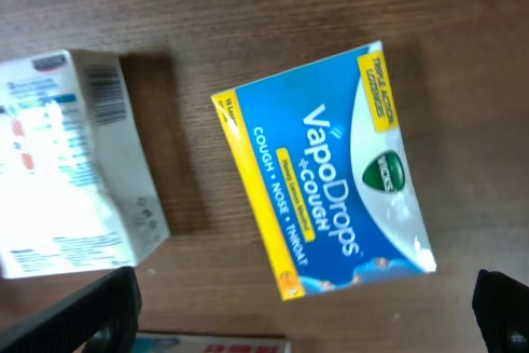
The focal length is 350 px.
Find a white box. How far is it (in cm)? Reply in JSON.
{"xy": [73, 212], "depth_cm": 16.6}
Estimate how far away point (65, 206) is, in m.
0.166
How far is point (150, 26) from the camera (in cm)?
18.5
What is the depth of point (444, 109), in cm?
18.1
